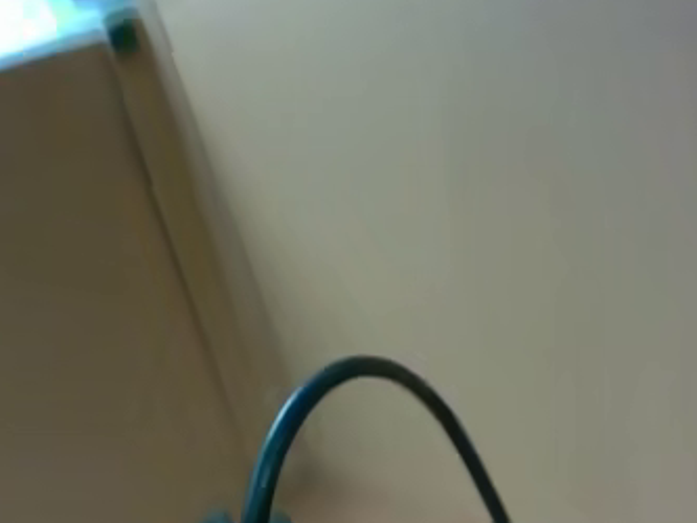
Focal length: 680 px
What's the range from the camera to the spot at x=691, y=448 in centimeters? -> 59.9 centimeters
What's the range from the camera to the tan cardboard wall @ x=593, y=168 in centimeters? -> 56.9 centimeters
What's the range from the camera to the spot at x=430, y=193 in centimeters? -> 70.5 centimeters
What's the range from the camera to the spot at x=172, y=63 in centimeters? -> 92.6 centimeters
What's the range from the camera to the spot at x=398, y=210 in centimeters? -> 74.8 centimeters
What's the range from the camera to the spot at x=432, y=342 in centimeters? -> 79.1 centimeters
